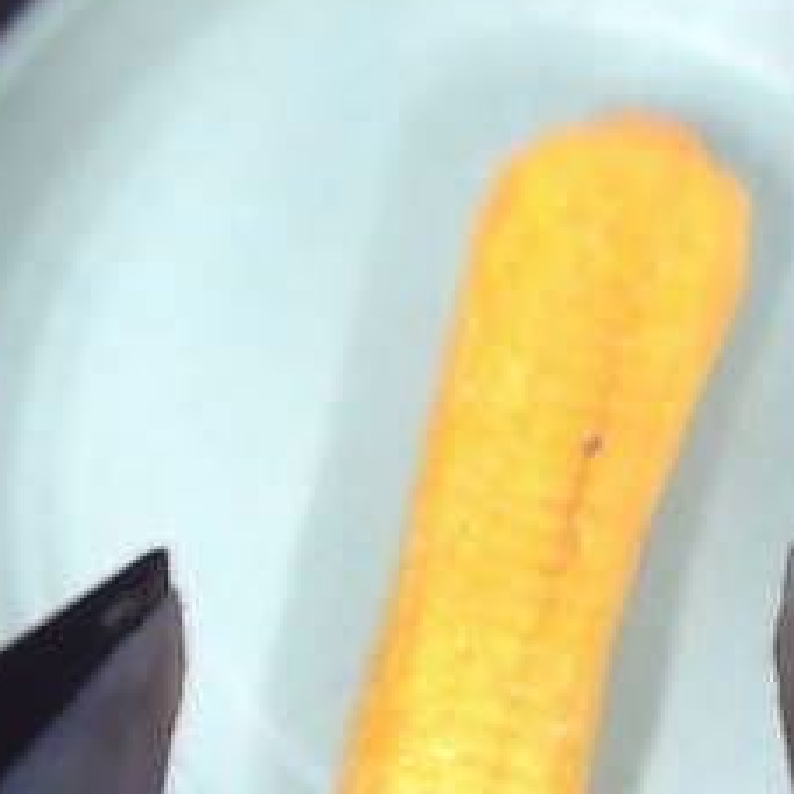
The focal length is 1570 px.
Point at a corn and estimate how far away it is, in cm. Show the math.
Location: (613, 229)
Endpoints: (404, 566), (614, 630)
Span in pixels = sqrt((614 - 404)**2 + (630 - 566)**2) = 220 px
Real span ~ 2.9 cm
Distance = focal length * real span / span in pixels = 1570 * 2.9 / 220 = 20.7 cm
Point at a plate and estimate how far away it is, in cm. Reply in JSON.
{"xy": [155, 306], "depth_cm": 25.4}
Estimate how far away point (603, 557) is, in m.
0.208
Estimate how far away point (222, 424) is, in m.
0.251
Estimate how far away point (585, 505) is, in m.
0.208
